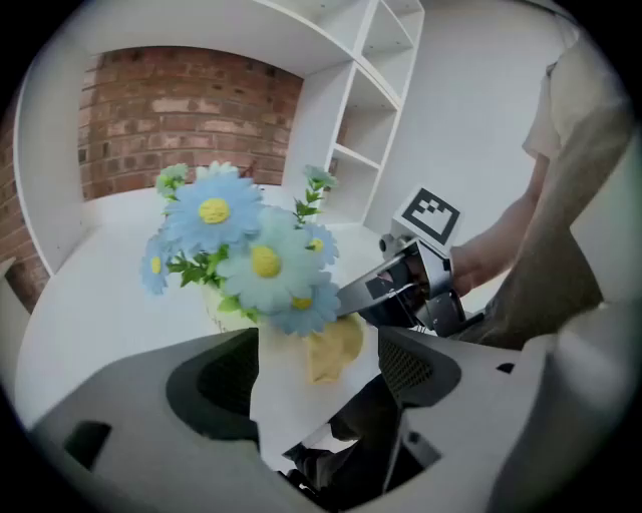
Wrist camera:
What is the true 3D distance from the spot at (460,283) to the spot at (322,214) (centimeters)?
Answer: 53.6 cm
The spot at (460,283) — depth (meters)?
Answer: 0.132 m
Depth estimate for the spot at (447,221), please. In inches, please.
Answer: 4.9 in
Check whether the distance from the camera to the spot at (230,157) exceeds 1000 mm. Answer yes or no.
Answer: No
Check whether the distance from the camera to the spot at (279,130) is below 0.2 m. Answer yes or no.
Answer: No
